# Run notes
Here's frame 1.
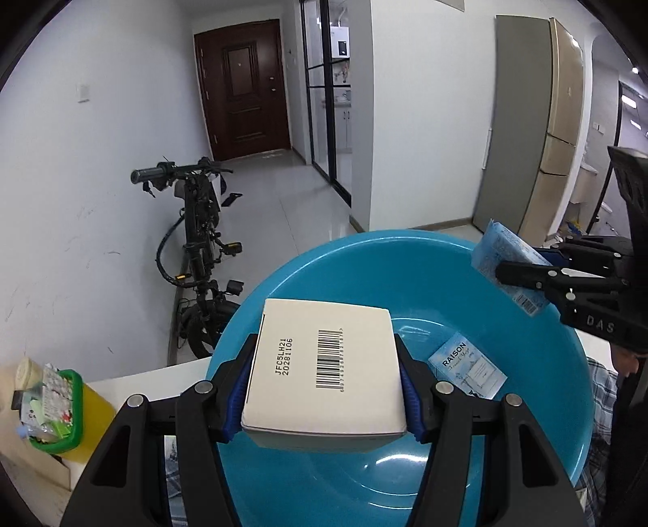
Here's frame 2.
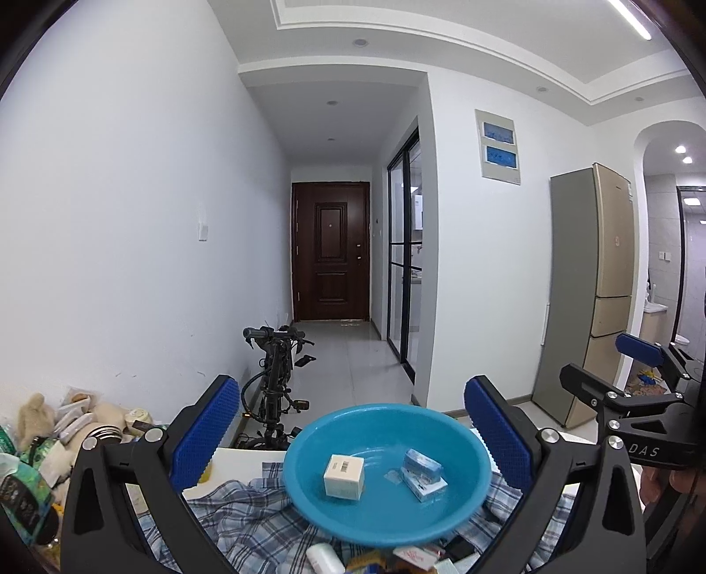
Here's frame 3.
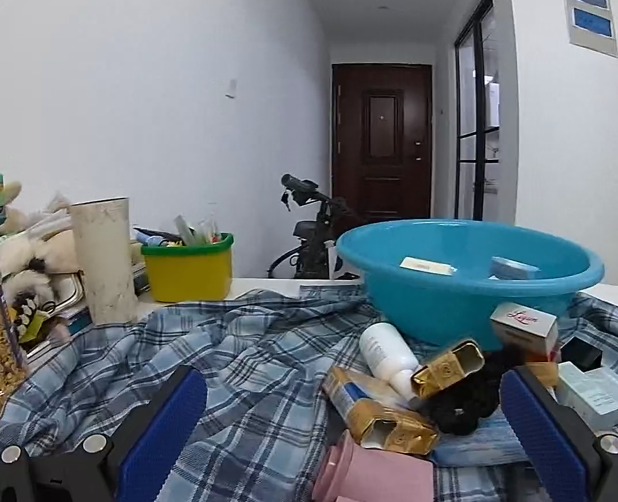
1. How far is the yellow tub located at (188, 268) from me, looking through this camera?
48.8cm
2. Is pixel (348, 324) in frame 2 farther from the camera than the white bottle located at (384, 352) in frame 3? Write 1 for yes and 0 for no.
1
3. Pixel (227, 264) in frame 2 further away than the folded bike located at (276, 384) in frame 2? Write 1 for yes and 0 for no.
1
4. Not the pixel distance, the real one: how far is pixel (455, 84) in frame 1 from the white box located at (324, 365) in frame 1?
163.7cm
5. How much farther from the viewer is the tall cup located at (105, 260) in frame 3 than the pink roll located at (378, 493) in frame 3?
23.0cm
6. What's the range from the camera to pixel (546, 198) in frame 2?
147.1cm
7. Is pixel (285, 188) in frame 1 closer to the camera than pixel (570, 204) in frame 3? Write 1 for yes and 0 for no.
0
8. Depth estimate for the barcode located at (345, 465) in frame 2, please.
39.4cm
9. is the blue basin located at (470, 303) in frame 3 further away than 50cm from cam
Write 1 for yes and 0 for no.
0
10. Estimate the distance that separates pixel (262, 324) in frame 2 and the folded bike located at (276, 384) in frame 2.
135.8cm
